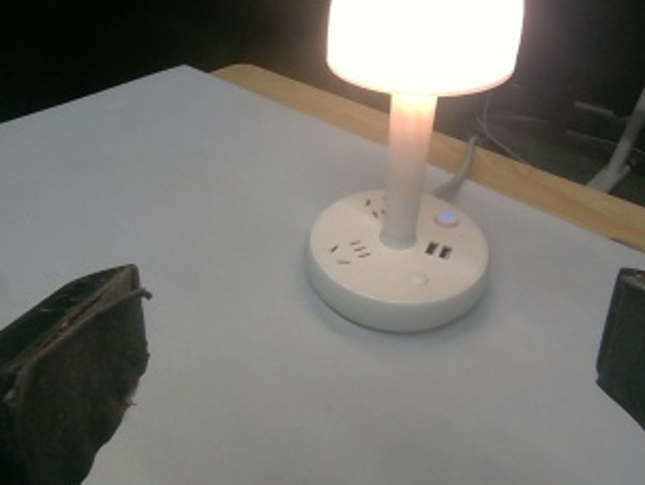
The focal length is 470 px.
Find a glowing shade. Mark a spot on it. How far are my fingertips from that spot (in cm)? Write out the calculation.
Where the fingertips would meet: at (359, 284), depth ~ 11.2 cm
Glowing shade: at (418, 48), depth ~ 19.1 cm
Forward = object depth - fingertip depth = 19.1 - 11.2 = 7.9 cm
Right of the fingertips ~ 3.1 cm
Down from the fingertips ~ -9.2 cm
Total distance = sqrt(forward**2 + right**2 + down**2) = sqrt(7.9**2 + 3.1**2 + (-9.2)**2) = 12.5 cm
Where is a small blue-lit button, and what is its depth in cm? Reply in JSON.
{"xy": [448, 219], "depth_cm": 31.3}
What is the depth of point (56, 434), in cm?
6.1
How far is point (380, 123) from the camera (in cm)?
53.5
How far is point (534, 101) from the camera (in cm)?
208.0
